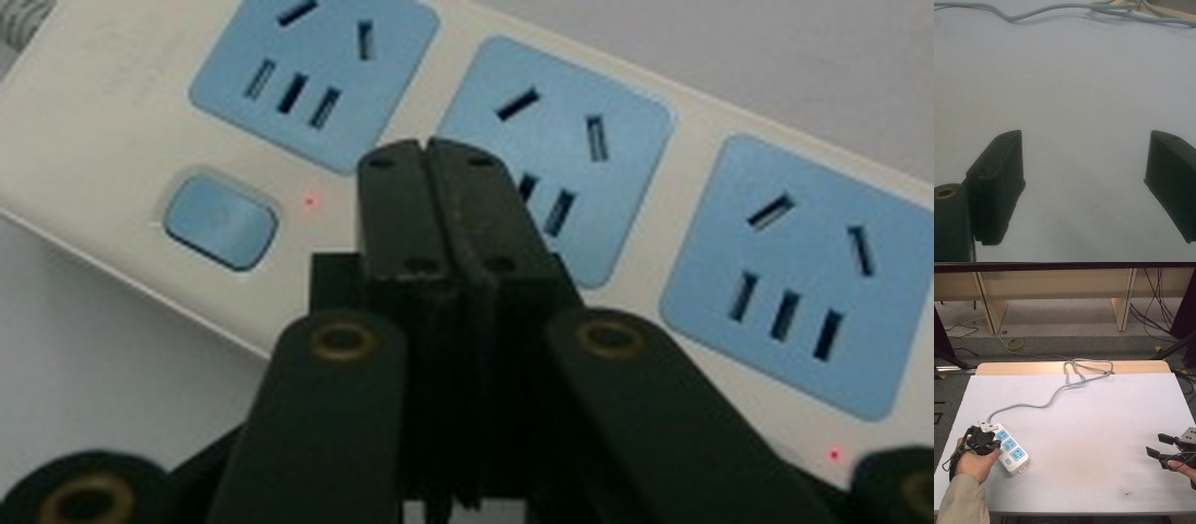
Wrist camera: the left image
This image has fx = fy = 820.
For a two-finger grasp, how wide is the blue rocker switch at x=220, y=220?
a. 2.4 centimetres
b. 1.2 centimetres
b
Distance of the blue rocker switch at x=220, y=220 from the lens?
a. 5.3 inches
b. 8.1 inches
a
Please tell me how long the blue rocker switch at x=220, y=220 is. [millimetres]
18 millimetres
